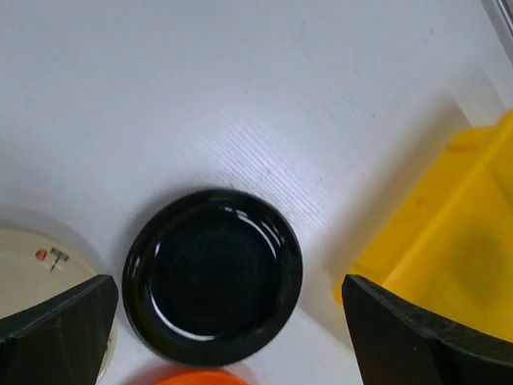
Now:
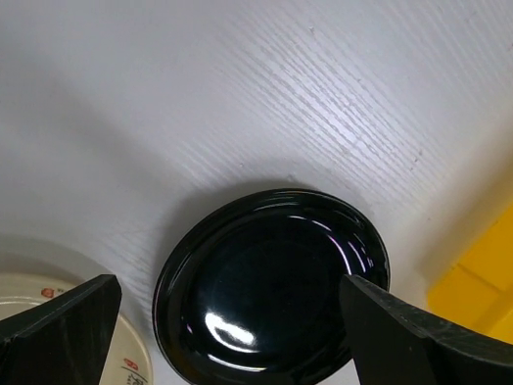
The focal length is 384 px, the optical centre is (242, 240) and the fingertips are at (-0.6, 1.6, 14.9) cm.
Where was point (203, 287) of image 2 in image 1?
[162, 264]
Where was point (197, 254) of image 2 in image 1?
[158, 236]
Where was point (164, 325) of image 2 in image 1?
[132, 294]
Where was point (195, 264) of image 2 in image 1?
[156, 244]
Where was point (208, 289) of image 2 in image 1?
[166, 267]
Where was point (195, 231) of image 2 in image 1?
[157, 217]
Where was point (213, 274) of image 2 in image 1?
[170, 255]
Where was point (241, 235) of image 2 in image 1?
[193, 224]
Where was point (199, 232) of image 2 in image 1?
[160, 218]
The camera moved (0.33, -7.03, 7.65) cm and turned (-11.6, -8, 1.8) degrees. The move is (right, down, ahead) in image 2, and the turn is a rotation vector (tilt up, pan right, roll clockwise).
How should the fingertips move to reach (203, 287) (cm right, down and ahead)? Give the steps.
Same point in image 1: (162, 264)
Lens distortion: small
Corrected for the turn = (162, 264) rotated by (11.6, 8, -1.8) degrees = (216, 188)
Shift in y = 188 - 287 = -99 px
Pixels from centre = 188 - 240 = -52 px
Depth = (focal length * move down - pixels from centre * move ahead) / shift = (384 * (-7.03) - (-52) * 7.65) / (-99) = (-2699.52 - (-397.8)) / (-99) = -2301.72 / (-99) = 23.2 cm
Right of the camera = (x - centre x) * depth / focal length = (203 - 242) * 23.2 / 384 = -2.4 cm
Down from the camera = (y - centre y) * depth / focal length = (287 - 240) * 23.2 / 384 = 2.8 cm
From the fingertips = (right, down, depth) - fingertips = (-2.4, 2.8, 23.2) - (-0.6, 1.6, 14.9) = (-1.8, 1.2, 8.3) cm
Would the fingertips close on that exact spot? no
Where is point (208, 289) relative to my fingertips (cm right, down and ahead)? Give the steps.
Same point in image 1: (166, 267)
Lens distortion: small
Corrected for the turn = (166, 267) rotated by (11.6, 8, -1.8) degrees = (220, 191)
Shift in y = 191 - 289 = -98 px
Pixels from centre = 191 - 240 = -49 px
Depth = (focal length * move down - pixels from centre * move ahead) / shift = (384 * (-7.03) - (-49) * 7.65) / (-98) = (-2699.52 - (-374.85)) / (-98) = -2324.67 / (-98) = 23.7 cm
Right of the camera = (x - centre x) * depth / focal length = (208 - 242) * 23.7 / 384 = -2.1 cm
Down from the camera = (y - centre y) * depth / focal length = (289 - 240) * 23.7 / 384 = 3.0 cm
From the fingertips = (right, down, depth) - fingertips = (-2.1, 3.0, 23.7) - (-0.6, 1.6, 14.9) = (-1.5, 1.4, 8.8) cm
Would the fingertips close on that exact spot? no
